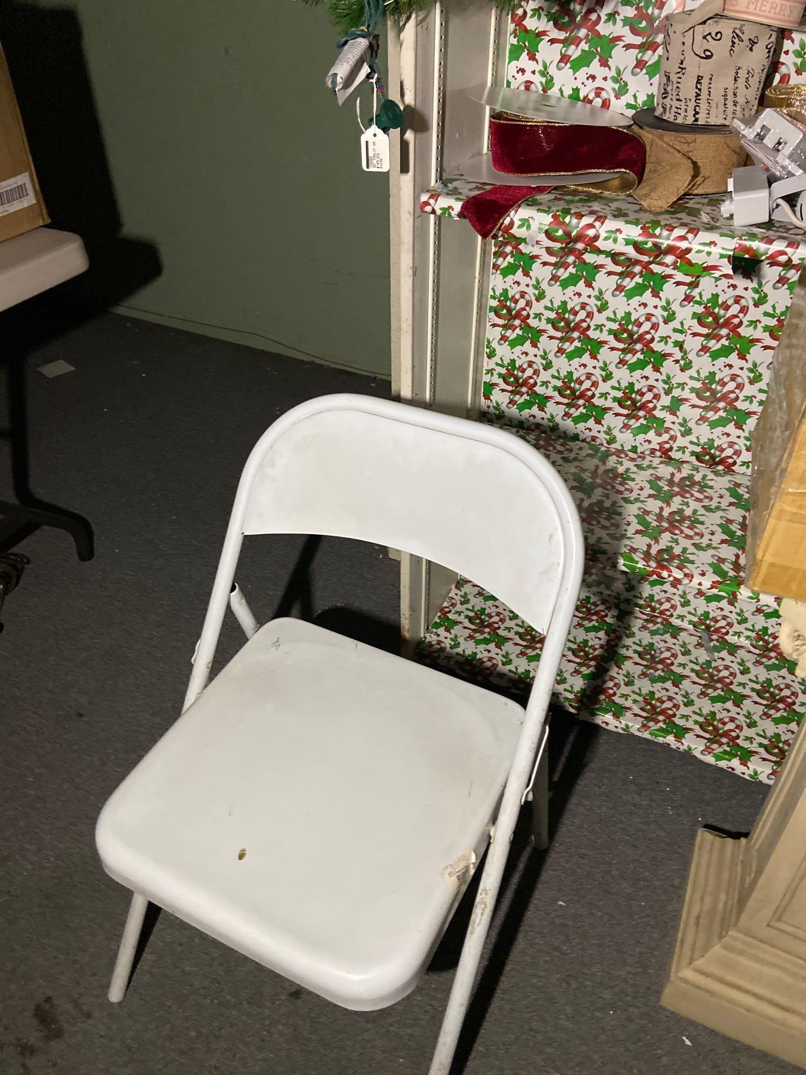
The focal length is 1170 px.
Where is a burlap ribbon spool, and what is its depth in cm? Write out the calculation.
Location: (685, 165)
Opposite edges: (633, 190), (745, 149)
Span in pixels = √((745 − 633)² + (190 − 149)²) = 119 px
True span ≈ 13.3 cm
Depth = focal length × true span / span in pixels = 1170 × 13.3 / 119 = 130.8 cm
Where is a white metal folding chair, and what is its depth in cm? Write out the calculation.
Location: (354, 729)
Opposite edges: (274, 965), (451, 417)
Span in pixels = √((451 − 274)² + (965 − 417)²) = 576 px
True span ≈ 61.1 cm
Depth = focal length × true span / span in pixels = 1170 × 61.1 / 576 = 124.1 cm
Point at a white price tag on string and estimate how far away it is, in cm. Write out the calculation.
Location: (373, 137)
Opposite edges: (375, 75), (376, 171)
Span in pixels = √((376 − 375)² + (171 − 75)²) = 96 px
True span ≈ 10.5 cm
Depth = focal length × true span / span in pixels = 1170 × 10.5 / 96 = 128.0 cm
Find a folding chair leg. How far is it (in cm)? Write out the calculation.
Location: (474, 940)
Opposite edges: (437, 1074), (515, 801)
Span in pixels = √((515 − 437)² + (1074 − 801)²) = 284 px
True span ≈ 29.0 cm
Depth = focal length × true span / span in pixels = 1170 × 29.0 / 284 = 119.5 cm
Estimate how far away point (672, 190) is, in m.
1.29
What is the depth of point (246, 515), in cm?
133.9
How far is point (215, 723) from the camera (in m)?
1.30
